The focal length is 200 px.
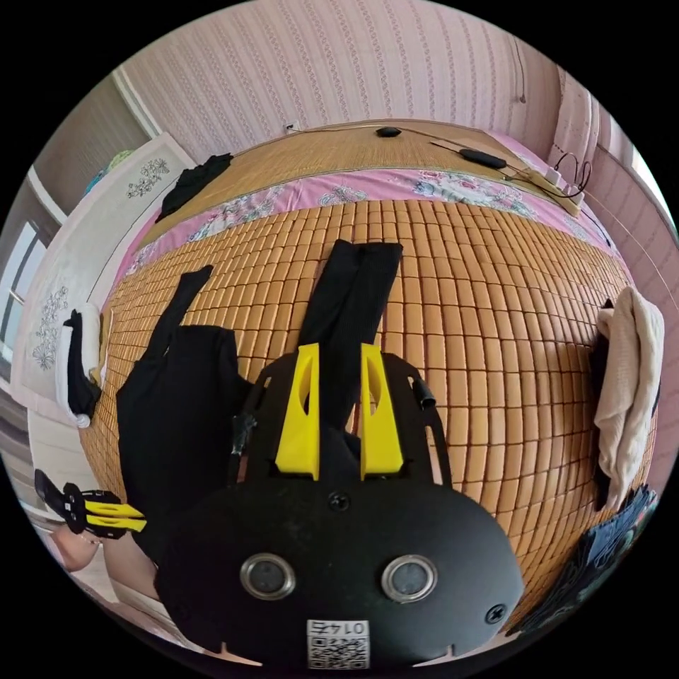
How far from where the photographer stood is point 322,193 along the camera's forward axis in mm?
389

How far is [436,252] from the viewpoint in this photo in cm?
26.4

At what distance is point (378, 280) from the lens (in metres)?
0.254

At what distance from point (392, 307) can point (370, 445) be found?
0.206 meters

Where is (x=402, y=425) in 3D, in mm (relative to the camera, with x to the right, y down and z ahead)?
(23, 30, 70)

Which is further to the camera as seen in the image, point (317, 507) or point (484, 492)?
point (484, 492)

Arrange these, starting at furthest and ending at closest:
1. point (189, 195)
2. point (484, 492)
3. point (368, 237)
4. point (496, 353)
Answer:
point (189, 195)
point (368, 237)
point (496, 353)
point (484, 492)

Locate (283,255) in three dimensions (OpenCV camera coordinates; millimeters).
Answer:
(-103, -156, 320)

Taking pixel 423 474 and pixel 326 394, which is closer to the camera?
pixel 423 474

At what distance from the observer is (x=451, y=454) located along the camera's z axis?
174mm

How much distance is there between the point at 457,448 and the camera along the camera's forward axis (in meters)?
0.172

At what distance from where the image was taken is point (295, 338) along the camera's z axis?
25.5 centimetres

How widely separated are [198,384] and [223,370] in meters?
0.057

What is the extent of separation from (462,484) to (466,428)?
62 millimetres

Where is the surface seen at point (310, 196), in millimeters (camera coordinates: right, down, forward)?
(-74, -352, 391)

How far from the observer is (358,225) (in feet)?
1.033

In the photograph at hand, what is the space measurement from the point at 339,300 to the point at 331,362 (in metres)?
0.084

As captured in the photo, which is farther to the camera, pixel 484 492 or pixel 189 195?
pixel 189 195

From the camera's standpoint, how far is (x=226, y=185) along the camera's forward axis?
23.52 inches

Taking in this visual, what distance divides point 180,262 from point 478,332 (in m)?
0.701

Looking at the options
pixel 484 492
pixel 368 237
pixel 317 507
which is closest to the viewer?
pixel 317 507

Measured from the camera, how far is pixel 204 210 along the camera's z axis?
542 millimetres

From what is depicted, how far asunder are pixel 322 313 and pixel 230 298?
7.24 inches
